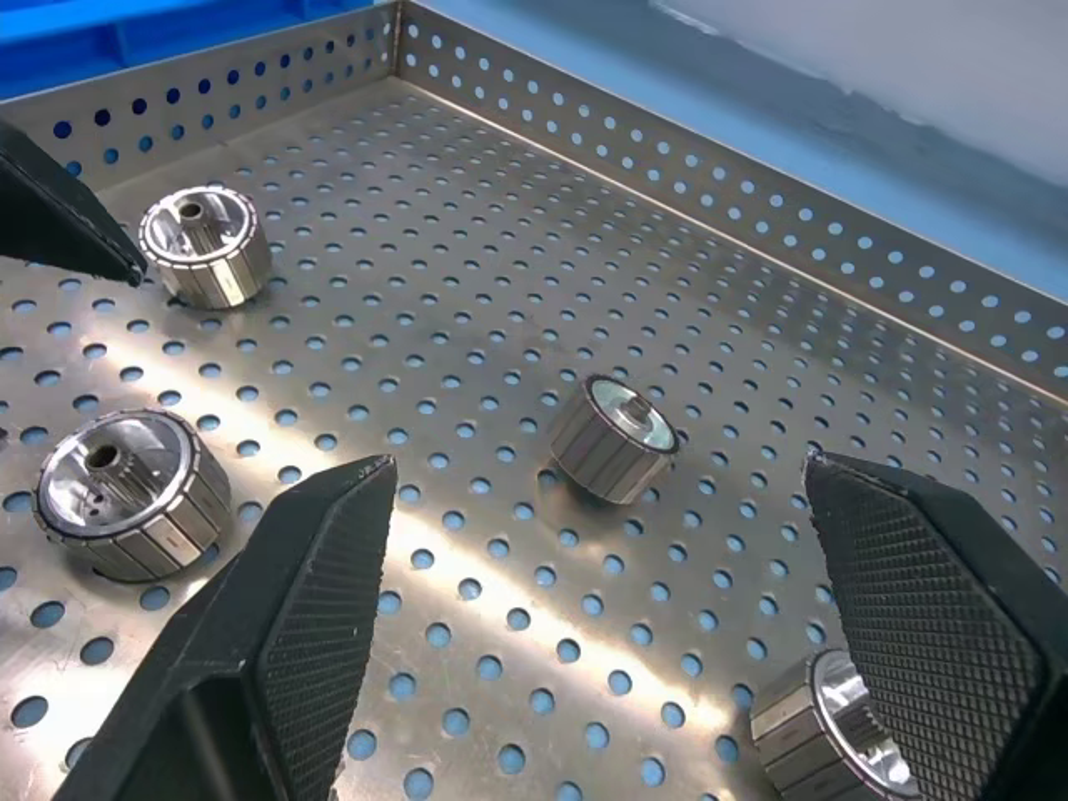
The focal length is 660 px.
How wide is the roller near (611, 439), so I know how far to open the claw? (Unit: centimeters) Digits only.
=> 3.7
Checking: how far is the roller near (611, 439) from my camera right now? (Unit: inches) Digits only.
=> 8.0
